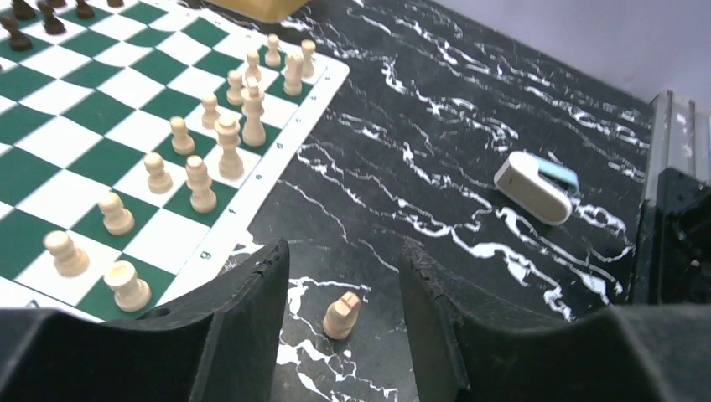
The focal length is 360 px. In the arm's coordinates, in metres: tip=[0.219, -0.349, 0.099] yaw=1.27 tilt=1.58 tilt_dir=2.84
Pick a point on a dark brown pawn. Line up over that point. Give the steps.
Dark brown pawn: pixel (21, 43)
Spot straight below the gripper: (317, 323)
Gap right in the picture: about -0.265 m
Gap up in the picture: about 0.217 m
Picture right, in the arm's axes = (cos(yaw), sin(yaw)) = (cos(1.27), sin(1.27)) = (0.296, 0.955)
Picture up, in the arm's axes = (-sin(yaw), cos(yaw)) = (-0.955, 0.296)
Move = gap right * picture right + gap up * picture up = -0.265 * (0.296, 0.955) + 0.217 * (-0.955, 0.296) = (-0.286, -0.189) m
Target = tip + move = (0.219, -0.349) + (-0.286, -0.189) = (-0.067, -0.538) m
Length of the move = sqrt((-0.286)^2 + (-0.189)^2) = 0.343 m
Already lined up (within 0.02 m)? 0.343 >= 0.02, so no
